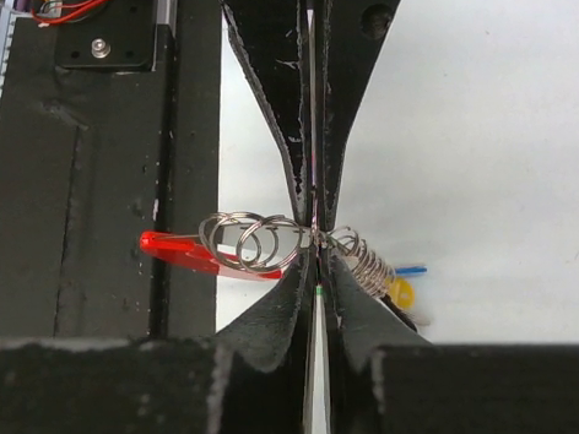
depth of the surface at (38, 42) (m): 0.372
the surface at (449, 125) z distance from camera (m): 0.354
the surface at (436, 248) distance from viewpoint (m): 0.330
the surface at (411, 190) z distance from camera (m): 0.342
the surface at (399, 17) z-depth (m): 0.379
the surface at (461, 320) camera range (m): 0.317
true distance the surface at (162, 121) to the surface at (449, 125) (m): 0.214
the surface at (162, 121) camera depth (m): 0.356
